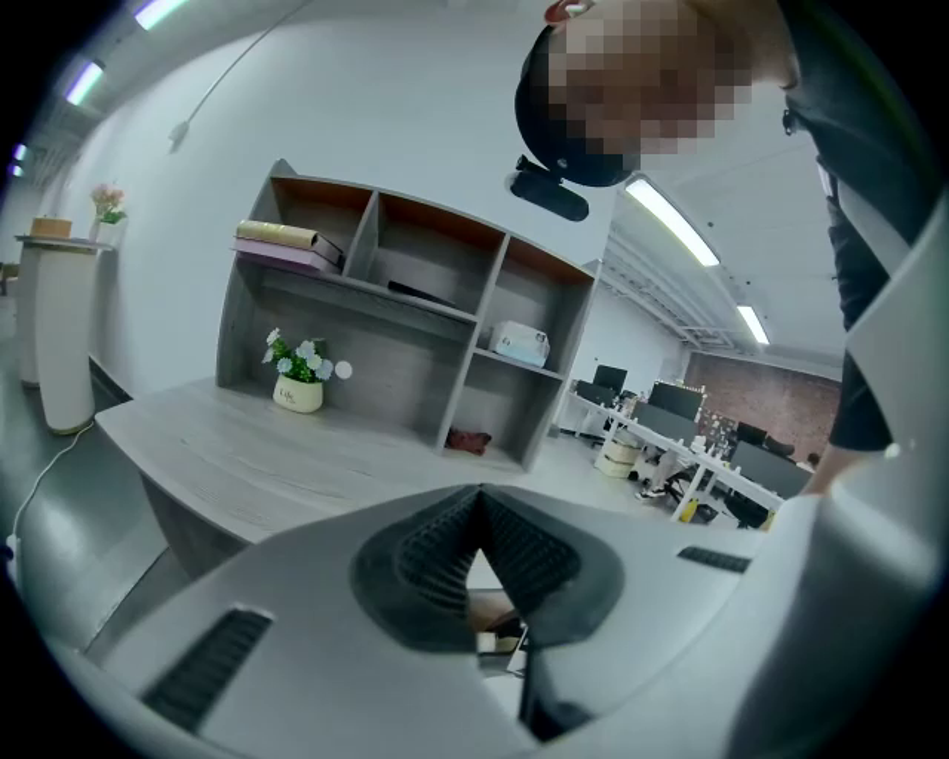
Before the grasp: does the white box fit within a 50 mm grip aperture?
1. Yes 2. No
2
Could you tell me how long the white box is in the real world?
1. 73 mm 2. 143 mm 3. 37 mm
2
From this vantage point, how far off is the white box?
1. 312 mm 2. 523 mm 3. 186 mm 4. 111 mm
2
